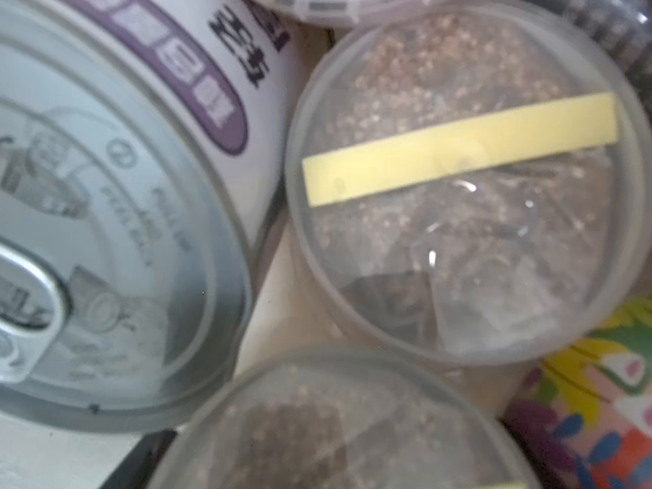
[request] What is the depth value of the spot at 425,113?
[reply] Roughly 0.077 m
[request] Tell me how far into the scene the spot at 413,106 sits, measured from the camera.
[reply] Roughly 0.078 m
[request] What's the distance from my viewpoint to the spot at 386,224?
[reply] Roughly 0.080 m
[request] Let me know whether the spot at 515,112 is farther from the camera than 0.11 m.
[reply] No
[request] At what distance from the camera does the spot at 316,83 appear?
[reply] Roughly 0.083 m
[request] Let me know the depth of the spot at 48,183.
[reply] Roughly 0.074 m
